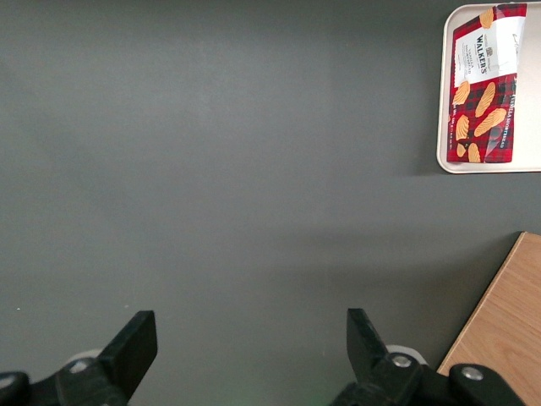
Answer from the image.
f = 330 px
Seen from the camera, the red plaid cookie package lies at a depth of 479 millimetres.
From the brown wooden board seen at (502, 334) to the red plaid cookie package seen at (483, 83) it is 397 millimetres.
